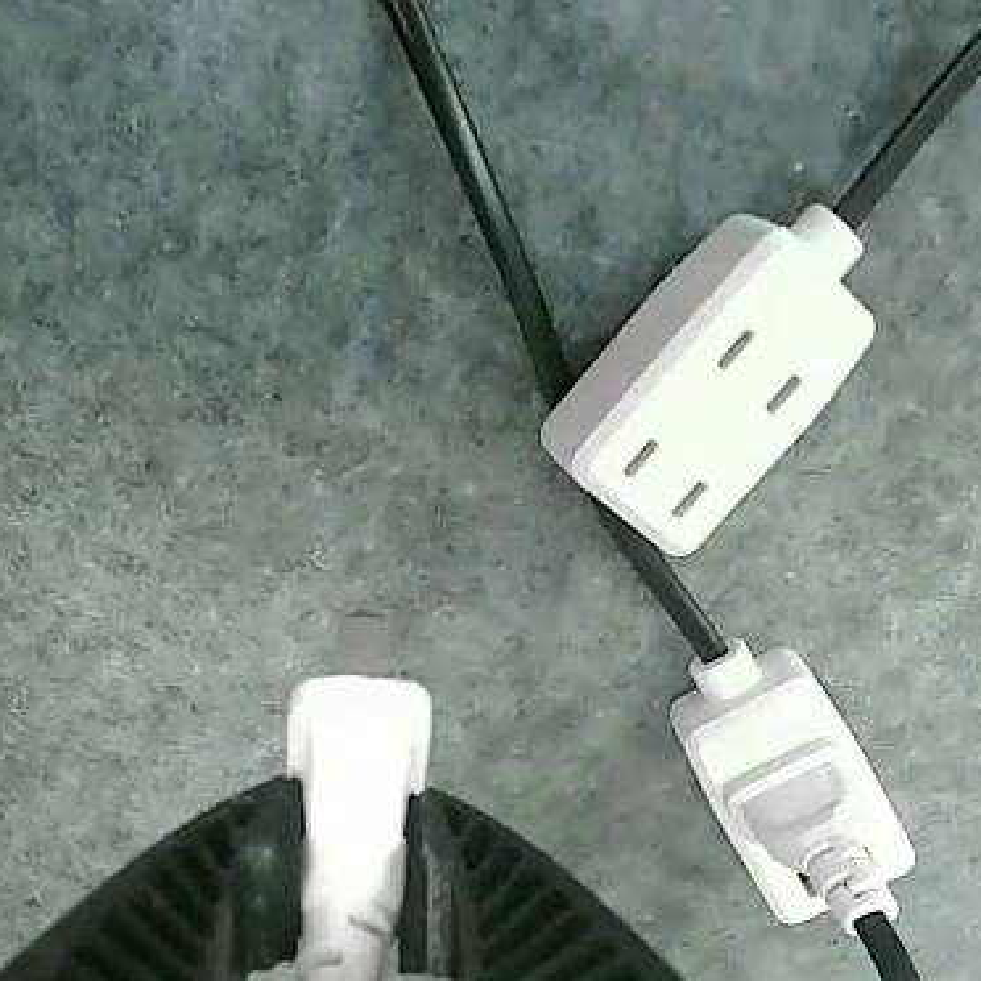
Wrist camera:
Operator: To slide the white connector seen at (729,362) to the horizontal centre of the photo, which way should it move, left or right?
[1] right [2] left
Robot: [2]
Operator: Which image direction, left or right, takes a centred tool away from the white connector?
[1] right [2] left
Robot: [2]
